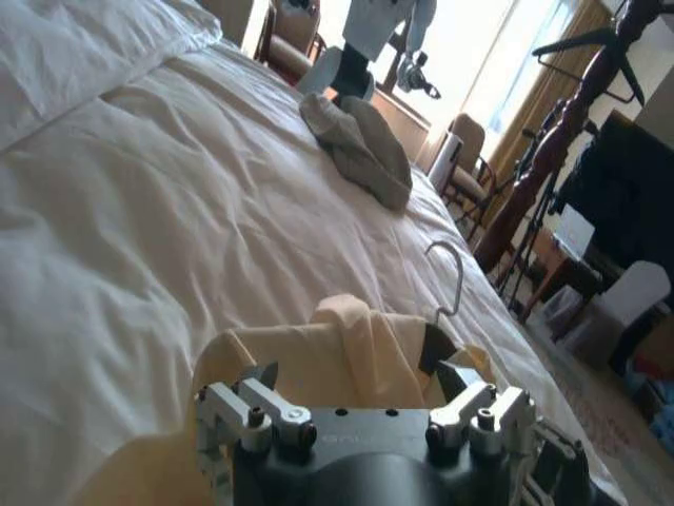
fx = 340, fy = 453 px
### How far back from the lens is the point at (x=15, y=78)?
42.3 cm from the camera.

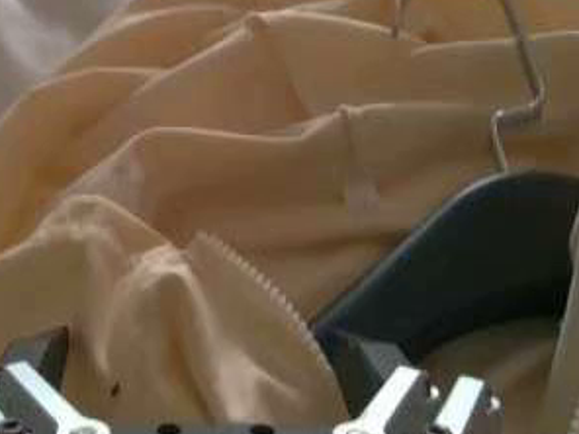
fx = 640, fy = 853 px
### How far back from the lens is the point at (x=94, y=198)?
22.6 cm from the camera.

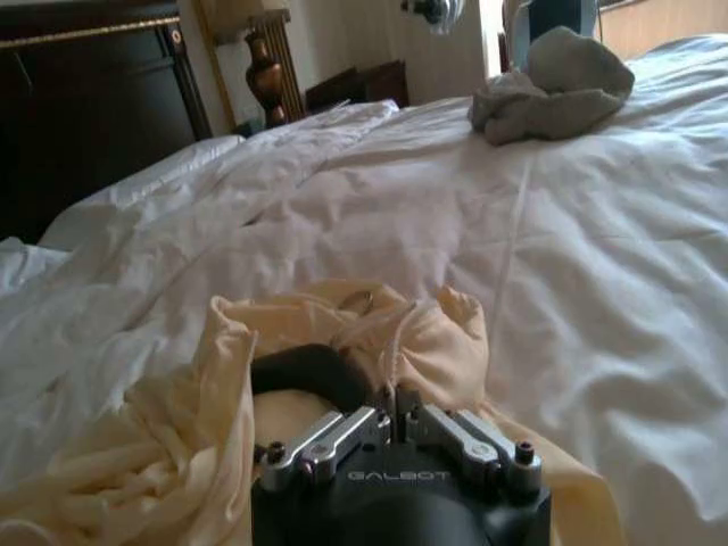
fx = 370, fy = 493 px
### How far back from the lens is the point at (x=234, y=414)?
31.8 cm from the camera.

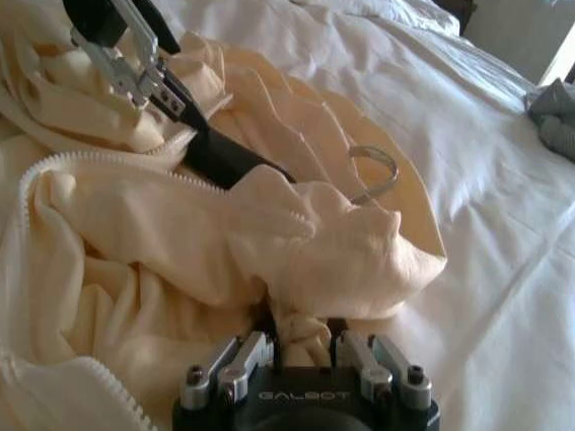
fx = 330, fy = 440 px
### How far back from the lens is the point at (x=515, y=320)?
27.6 cm from the camera.

